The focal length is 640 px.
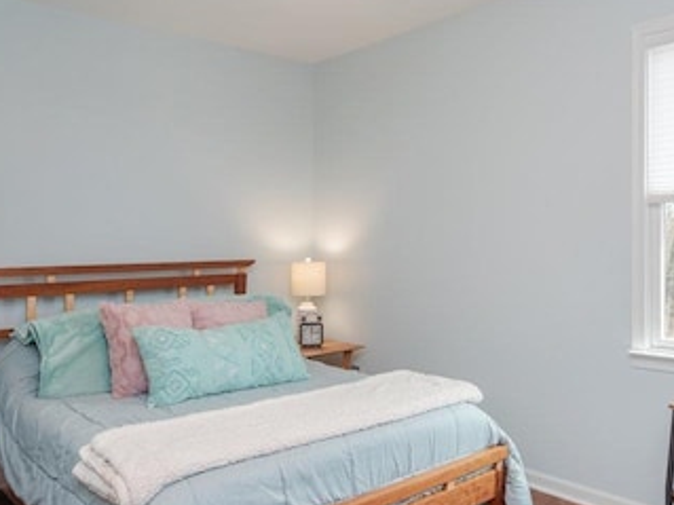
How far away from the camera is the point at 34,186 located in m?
3.59

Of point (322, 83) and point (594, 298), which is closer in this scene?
point (594, 298)

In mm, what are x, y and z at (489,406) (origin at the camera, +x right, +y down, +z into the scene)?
(856, 861, 3531)

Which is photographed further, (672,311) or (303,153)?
(303,153)

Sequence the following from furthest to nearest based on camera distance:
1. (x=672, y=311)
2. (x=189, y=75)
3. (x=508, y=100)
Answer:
(x=189, y=75)
(x=508, y=100)
(x=672, y=311)

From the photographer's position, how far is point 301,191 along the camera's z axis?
15.4ft

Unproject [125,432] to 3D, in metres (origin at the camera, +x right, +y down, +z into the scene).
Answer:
(-0.69, 0.59, 2.15)

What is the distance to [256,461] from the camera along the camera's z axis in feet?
6.73

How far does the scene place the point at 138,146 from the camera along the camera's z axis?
3928 millimetres

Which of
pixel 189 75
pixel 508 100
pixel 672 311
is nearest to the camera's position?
pixel 672 311

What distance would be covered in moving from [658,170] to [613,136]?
0.26 m

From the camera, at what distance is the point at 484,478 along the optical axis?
267cm

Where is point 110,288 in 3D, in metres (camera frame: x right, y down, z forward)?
(-1.28, 0.20, 3.74)

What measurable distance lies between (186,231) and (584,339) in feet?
8.08

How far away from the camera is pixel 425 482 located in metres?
2.44

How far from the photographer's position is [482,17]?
3.52 m

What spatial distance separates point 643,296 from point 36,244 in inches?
123

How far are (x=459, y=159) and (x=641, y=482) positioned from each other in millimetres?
1919

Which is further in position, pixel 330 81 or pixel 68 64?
pixel 330 81

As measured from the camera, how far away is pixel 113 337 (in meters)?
3.03

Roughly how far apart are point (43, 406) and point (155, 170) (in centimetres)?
172

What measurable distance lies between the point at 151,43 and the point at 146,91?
298 mm

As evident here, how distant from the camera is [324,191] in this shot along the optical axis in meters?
4.65
